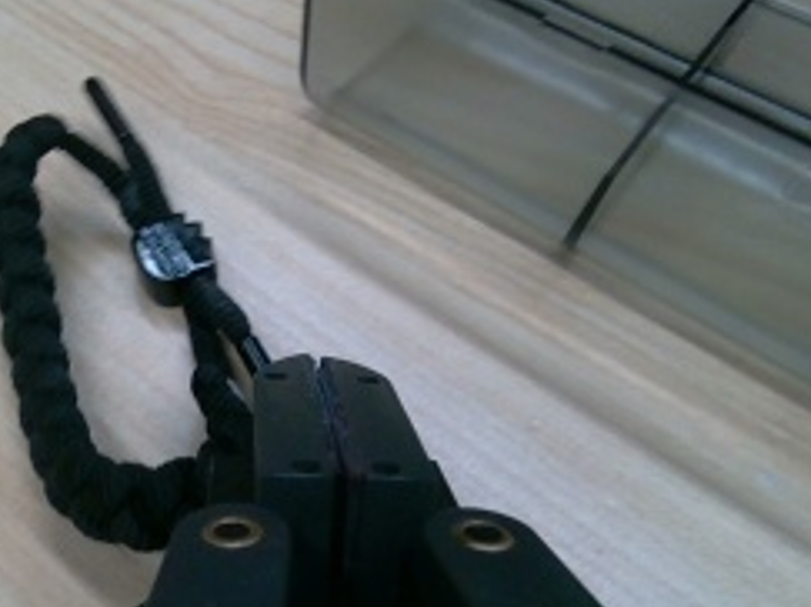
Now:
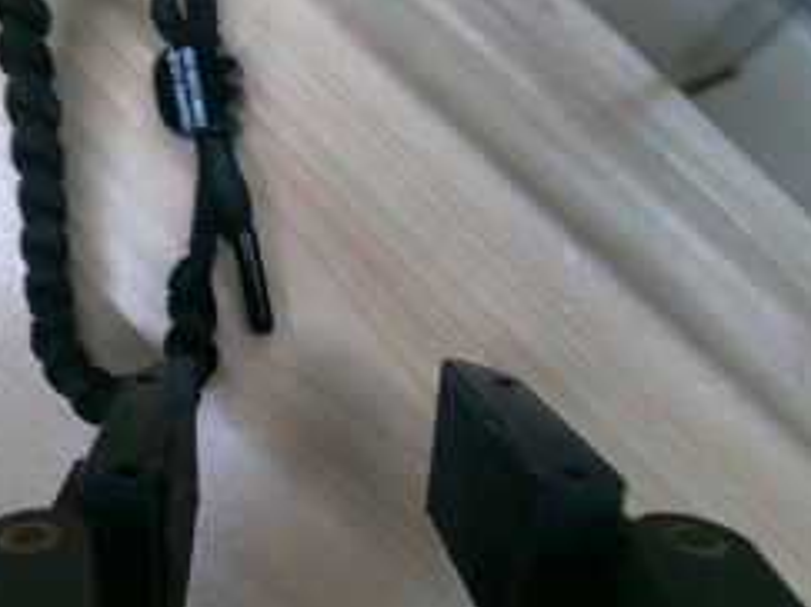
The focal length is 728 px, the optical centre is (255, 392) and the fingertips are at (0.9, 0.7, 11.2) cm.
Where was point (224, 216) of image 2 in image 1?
[224, 326]
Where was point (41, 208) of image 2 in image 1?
[46, 359]
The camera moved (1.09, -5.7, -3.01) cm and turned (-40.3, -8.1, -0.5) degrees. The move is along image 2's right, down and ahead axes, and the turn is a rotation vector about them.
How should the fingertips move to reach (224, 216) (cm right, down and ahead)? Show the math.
In image 1: (224, 326)
Lens distortion: small
Corrected for the turn = (224, 326) rotated by (40.3, 8.1, 0.5) degrees = (345, -352)
Shift in y = -352 - 216 = -568 px
Pixels from centre = -352 - 392 = -744 px
Depth = (focal length * move down - pixels from centre * move ahead) / shift = (728 * (-5.7) - (-744) * (-3.01)) / (-568) = (-4149.6 - 2239.44) / (-568) = -6389.04 / (-568) = 11.2 cm
Right of the camera = (x - centre x) * depth / focal length = (224 - 255) * 11.2 / 728 = -0.5 cm
Down from the camera = (y - centre y) * depth / focal length = (216 - 392) * 11.2 / 728 = -2.7 cm
Offset = (right, down, depth) - fingertips = (-0.5, -2.7, 11.2) - (0.9, 0.7, 11.2) = (-1.4, -3.4, 0.0) cm
Between the fingers? no
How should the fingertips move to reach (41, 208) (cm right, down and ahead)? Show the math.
In image 1: (46, 359)
Lens distortion: small
Corrected for the turn = (46, 359) rotated by (40.3, 8.1, 0.5) degrees = (108, -273)
Shift in y = -273 - 208 = -481 px
Pixels from centre = -273 - 392 = -665 px
Depth = (focal length * move down - pixels from centre * move ahead) / shift = (728 * (-5.7) - (-665) * (-3.01)) / (-481) = (-4149.6 - 2001.65) / (-481) = -6151.25 / (-481) = 12.8 cm
Right of the camera = (x - centre x) * depth / focal length = (41 - 255) * 12.8 / 728 = -3.8 cm
Down from the camera = (y - centre y) * depth / focal length = (208 - 392) * 12.8 / 728 = -3.2 cm
Offset = (right, down, depth) - fingertips = (-3.8, -3.2, 12.8) - (0.9, 0.7, 11.2) = (-4.7, -3.9, 1.6) cm
Between the fingers? no
